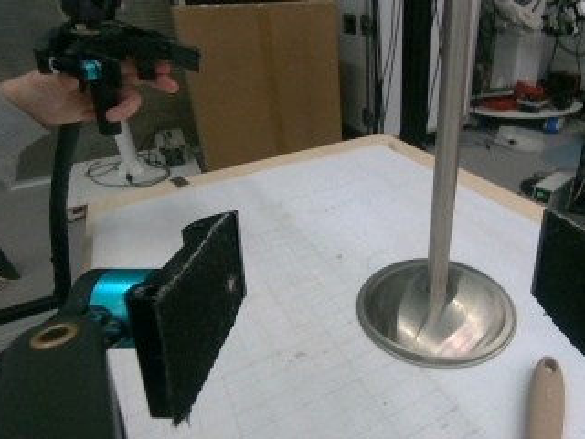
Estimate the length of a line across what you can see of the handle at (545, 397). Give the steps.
Physical size ≈ 2.3 cm
Edges: (529, 397), (563, 397)
Size in pixels = 563 - 529 = 34 px
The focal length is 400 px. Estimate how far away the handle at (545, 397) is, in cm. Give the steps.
Distance from the camera = focal length × physical size / size in pixels = 400 × 2.3 / 34 = 27.1 cm
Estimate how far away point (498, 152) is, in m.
2.46
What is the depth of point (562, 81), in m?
2.94
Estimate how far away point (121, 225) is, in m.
0.55
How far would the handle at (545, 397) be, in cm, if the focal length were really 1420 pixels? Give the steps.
Distance from the camera = focal length × physical size / size in pixels = 1420 × 2.3 / 34 = 96.1 cm
